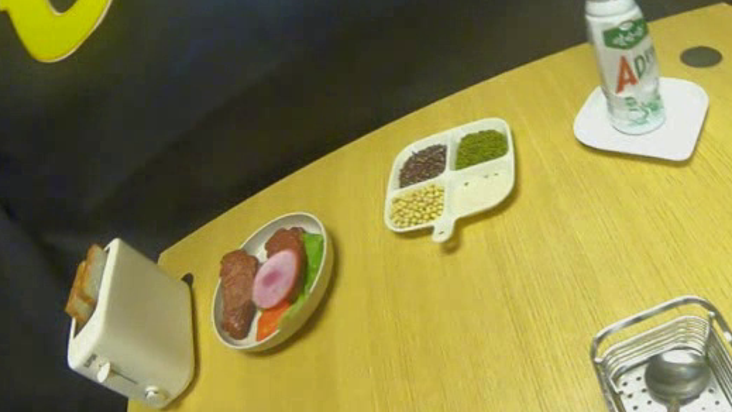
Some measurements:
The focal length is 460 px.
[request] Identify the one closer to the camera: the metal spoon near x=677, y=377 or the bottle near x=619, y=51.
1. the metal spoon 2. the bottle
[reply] 1.
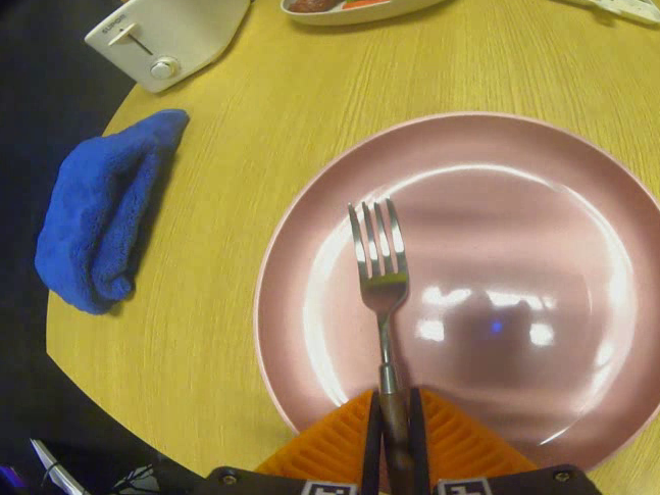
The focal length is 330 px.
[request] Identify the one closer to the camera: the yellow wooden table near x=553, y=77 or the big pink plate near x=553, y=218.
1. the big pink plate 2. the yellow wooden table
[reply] 1.
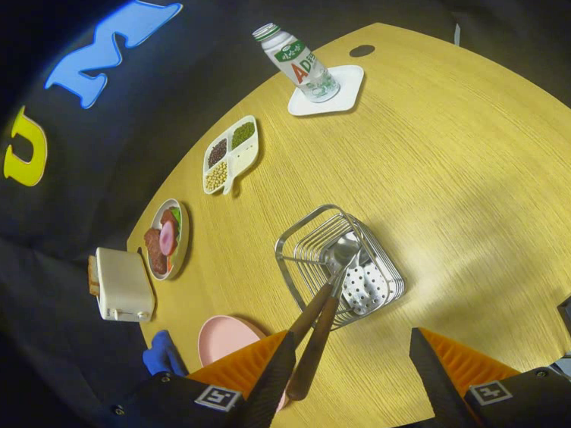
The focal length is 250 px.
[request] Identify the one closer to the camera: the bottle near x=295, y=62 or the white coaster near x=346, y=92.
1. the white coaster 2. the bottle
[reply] 2.
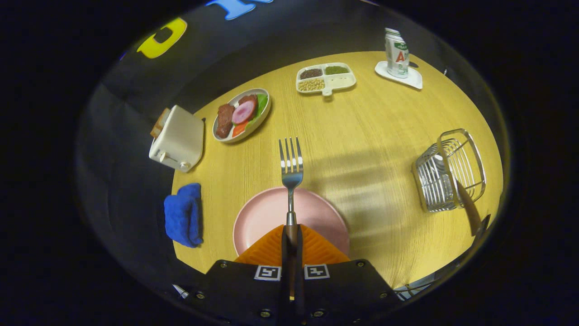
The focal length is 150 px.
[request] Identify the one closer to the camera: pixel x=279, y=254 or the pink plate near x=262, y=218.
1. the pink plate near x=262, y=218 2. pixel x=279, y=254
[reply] 2.
